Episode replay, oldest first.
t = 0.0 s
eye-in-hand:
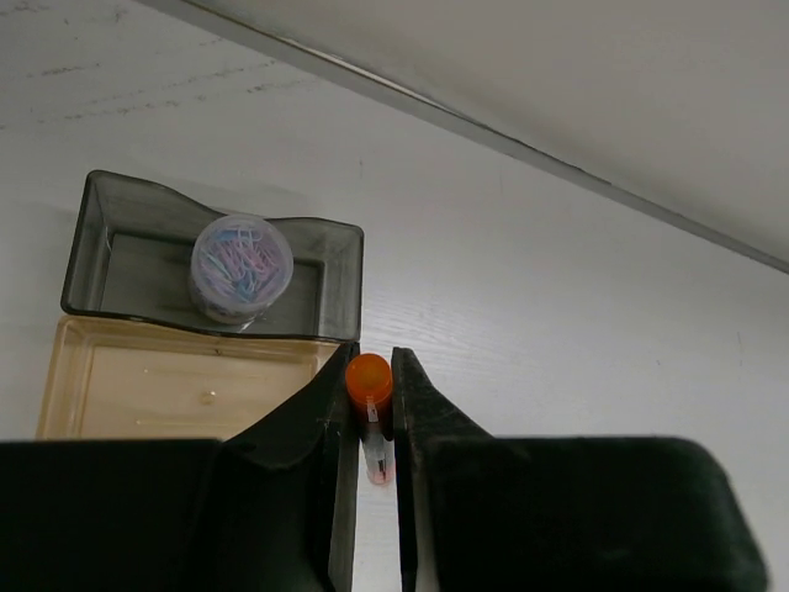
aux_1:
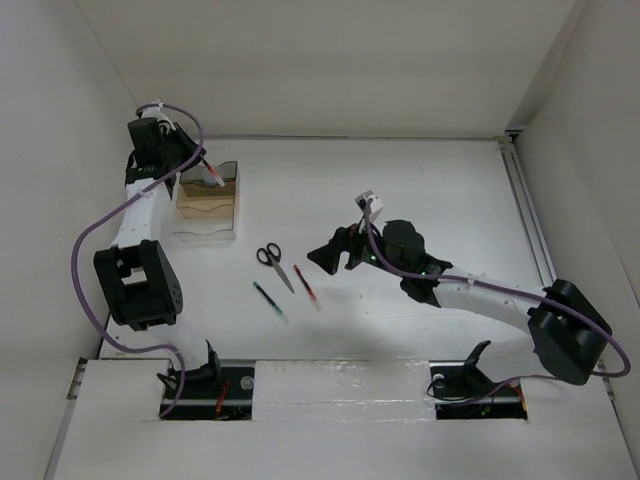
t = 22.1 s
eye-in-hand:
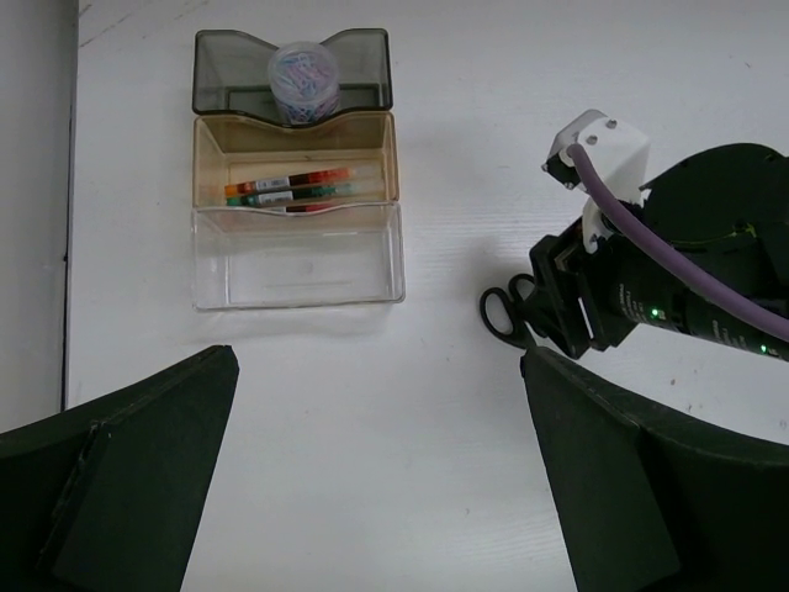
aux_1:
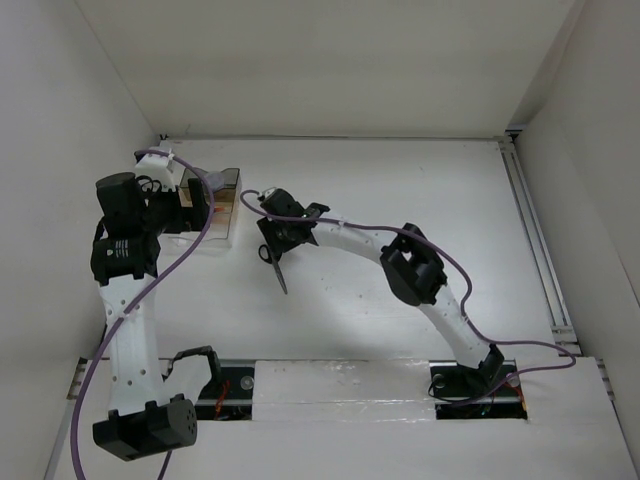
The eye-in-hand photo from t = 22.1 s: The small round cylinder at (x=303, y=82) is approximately 2.3 in in width.
